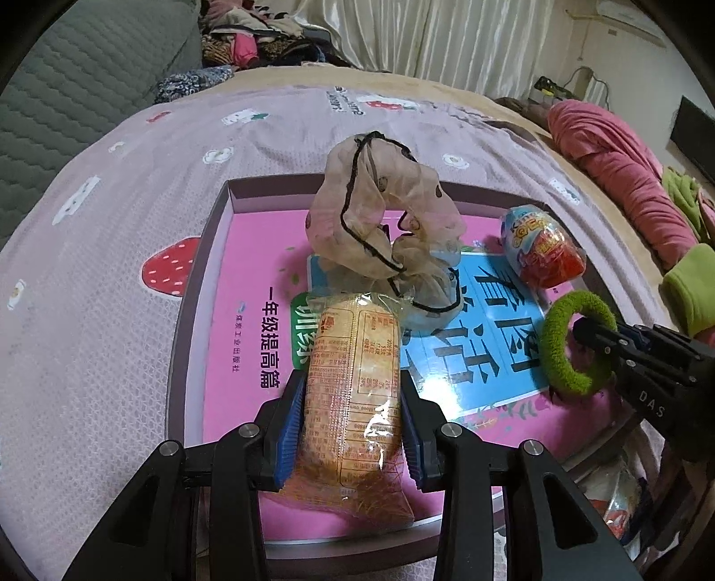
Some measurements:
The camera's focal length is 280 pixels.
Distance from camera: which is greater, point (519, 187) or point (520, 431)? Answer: Point (519, 187).
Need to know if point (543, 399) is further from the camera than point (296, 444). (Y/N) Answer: Y.
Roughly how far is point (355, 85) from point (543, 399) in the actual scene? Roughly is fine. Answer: Roughly 859 mm.
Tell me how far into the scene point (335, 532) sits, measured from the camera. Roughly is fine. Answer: Roughly 90 mm.
